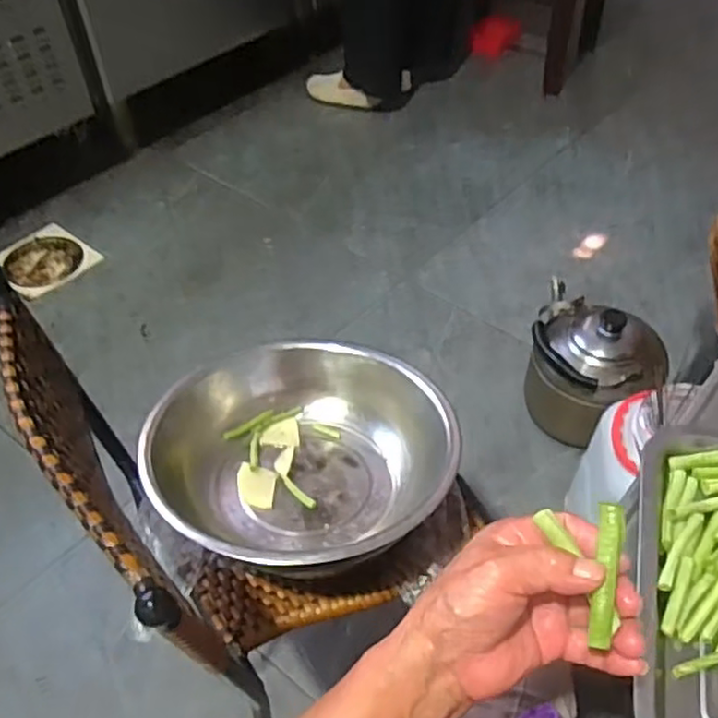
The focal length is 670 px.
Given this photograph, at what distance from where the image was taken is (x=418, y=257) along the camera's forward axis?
5.045 feet

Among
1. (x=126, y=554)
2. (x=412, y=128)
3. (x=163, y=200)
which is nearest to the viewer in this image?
(x=126, y=554)

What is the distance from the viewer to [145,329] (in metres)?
1.38

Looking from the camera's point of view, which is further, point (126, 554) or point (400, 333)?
point (400, 333)

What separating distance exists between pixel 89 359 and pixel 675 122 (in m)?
1.62

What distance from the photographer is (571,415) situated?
1.07 metres

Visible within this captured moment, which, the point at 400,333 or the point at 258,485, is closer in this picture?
the point at 258,485

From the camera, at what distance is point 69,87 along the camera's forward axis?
61.57 inches

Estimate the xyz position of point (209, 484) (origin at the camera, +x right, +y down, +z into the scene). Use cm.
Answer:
(-15.1, 13.0, 66.8)

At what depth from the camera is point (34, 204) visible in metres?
1.68

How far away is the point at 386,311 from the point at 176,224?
0.55m

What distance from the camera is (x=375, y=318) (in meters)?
1.41

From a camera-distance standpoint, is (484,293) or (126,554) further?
(484,293)

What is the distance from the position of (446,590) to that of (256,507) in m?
0.38

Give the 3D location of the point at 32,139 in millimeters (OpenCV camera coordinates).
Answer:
(-685, -443, 1539)

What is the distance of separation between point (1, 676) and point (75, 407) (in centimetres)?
52.4

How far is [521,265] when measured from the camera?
152.8 centimetres

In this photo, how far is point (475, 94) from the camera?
6.946 feet

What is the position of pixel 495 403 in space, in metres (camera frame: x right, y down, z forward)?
(0.258, 0.090, 1.252)

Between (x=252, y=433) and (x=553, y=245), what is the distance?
1068 millimetres

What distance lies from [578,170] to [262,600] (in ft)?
4.92

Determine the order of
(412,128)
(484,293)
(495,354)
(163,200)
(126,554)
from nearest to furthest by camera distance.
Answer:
(126,554) < (495,354) < (484,293) < (163,200) < (412,128)

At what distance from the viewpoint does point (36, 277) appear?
1.55 metres
